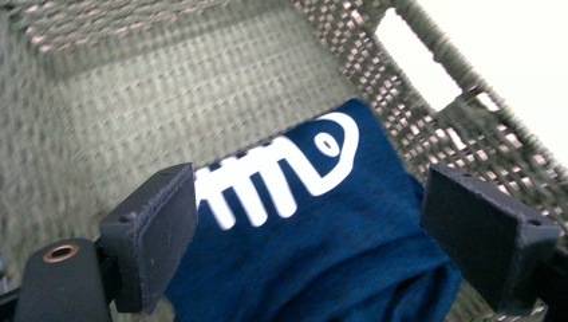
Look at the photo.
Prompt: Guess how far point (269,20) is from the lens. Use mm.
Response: around 311 millimetres

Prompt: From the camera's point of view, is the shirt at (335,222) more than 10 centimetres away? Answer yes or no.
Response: yes

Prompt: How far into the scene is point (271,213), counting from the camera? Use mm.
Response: around 184 millimetres

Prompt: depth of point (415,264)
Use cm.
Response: around 18.3 centimetres

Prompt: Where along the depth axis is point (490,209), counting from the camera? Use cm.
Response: around 7.1 centimetres

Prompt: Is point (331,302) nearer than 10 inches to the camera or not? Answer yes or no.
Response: yes

